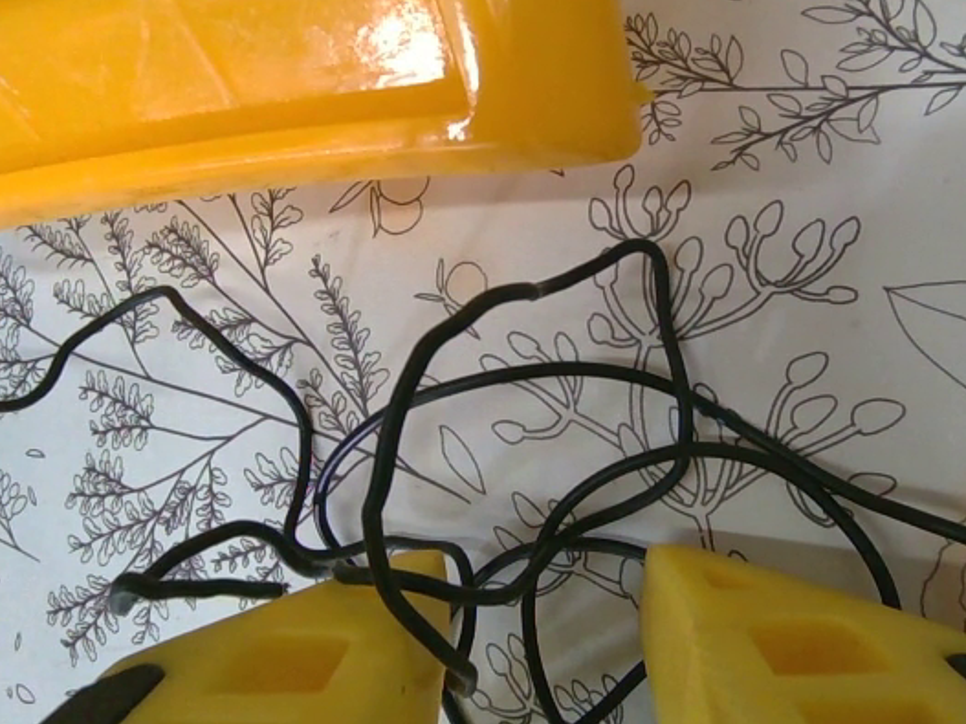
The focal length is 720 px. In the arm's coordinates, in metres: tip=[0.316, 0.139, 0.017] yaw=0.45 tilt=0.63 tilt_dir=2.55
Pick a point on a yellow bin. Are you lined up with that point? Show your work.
Yellow bin: pixel (404, 21)
Spot straight below the gripper: (564, 571)
Offset right in the picture: about 0.000 m
Offset up in the picture: about 0.059 m
Picture right, in the arm's axes = (cos(yaw), sin(yaw)) = (cos(0.45), sin(0.45)) = (0.900, 0.435)
Picture up, in the arm's axes = (-sin(yaw), cos(yaw)) = (-0.435, 0.900)
Move = offset right * picture right + offset up * picture up = 0.000 * (0.900, 0.435) + 0.059 * (-0.435, 0.900) = (-0.026, 0.053) m
Goal = tip + move = (0.316, 0.139) + (-0.026, 0.053) = (0.290, 0.192) m
Distance to move = sqrt((-0.026)^2 + 0.053^2) = 0.059 m
Lined up (within 0.02 m)? 0.059 >= 0.02, so no
